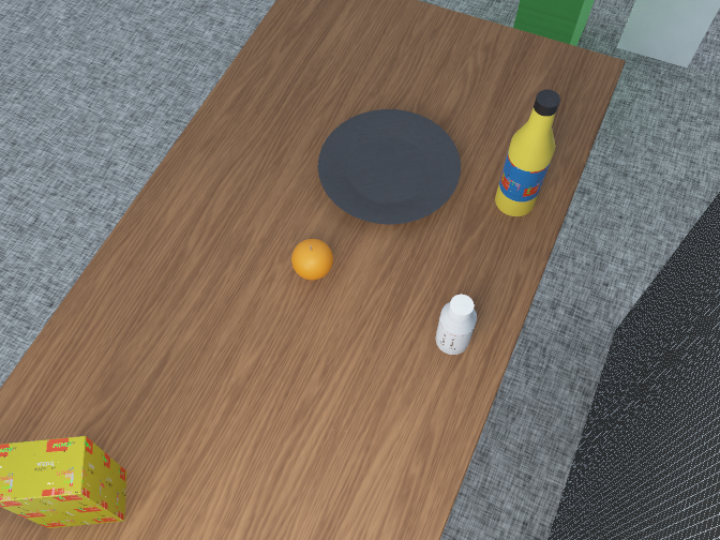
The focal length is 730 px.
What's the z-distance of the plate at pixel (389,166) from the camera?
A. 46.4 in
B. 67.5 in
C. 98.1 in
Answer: A
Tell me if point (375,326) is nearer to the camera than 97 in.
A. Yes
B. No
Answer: A
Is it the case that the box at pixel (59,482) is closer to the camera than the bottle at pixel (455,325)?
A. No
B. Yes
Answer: B
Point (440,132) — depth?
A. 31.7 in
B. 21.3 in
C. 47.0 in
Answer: C
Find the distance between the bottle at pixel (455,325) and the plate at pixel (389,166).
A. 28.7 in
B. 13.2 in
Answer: B
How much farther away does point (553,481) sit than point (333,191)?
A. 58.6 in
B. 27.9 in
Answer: B
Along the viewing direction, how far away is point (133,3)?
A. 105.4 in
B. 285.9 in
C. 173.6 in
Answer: A
